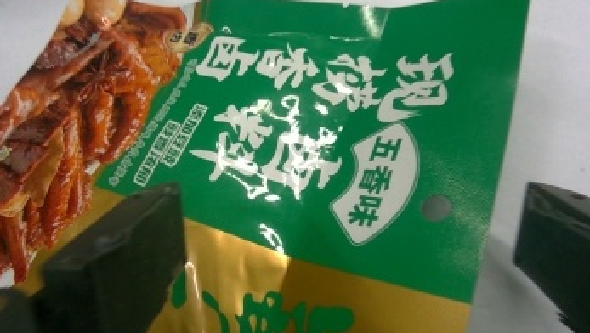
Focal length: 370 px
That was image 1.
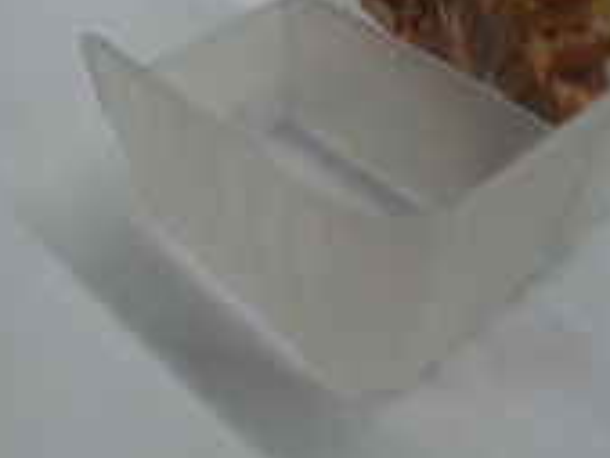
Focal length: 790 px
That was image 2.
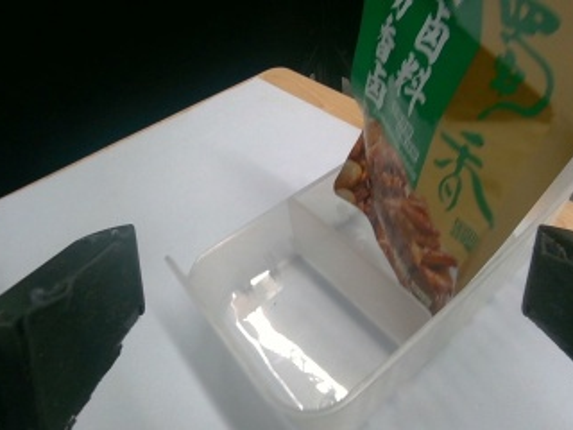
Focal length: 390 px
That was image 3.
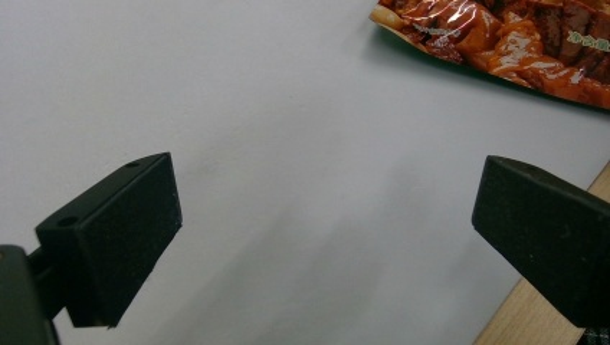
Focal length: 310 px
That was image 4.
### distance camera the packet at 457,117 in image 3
Roughly 6.3 inches

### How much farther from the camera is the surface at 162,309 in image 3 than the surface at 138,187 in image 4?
8.9 inches

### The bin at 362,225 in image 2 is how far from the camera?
Roughly 6.9 inches

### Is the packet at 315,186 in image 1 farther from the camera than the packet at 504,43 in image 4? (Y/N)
N

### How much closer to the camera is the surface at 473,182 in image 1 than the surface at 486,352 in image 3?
5.8 inches

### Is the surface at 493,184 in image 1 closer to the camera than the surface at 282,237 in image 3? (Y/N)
Y

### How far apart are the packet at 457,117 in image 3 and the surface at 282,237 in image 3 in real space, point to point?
Roughly 6.6 inches

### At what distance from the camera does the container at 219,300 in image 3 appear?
Roughly 11.2 inches

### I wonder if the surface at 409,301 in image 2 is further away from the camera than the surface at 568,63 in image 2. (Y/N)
N

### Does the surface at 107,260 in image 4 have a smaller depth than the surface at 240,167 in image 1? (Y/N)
Y

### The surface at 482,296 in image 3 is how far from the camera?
Roughly 9.3 inches

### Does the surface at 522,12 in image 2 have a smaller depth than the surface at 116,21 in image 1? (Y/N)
N

